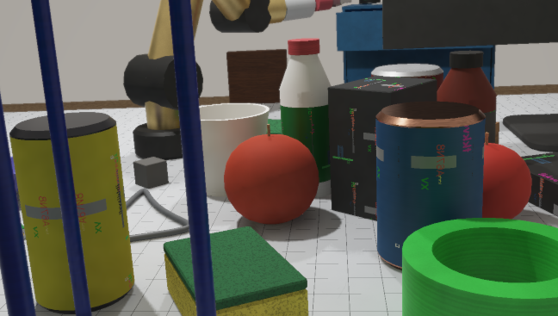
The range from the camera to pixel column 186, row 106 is 0.268 m.
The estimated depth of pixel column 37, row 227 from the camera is 0.393 m.
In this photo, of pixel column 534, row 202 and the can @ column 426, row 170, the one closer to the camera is the can @ column 426, row 170.
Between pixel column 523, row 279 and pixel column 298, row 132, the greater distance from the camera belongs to pixel column 298, row 132.
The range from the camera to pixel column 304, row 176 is 0.519 m.
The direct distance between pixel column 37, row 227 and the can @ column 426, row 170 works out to 0.251 m.
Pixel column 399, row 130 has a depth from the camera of 0.418 m.
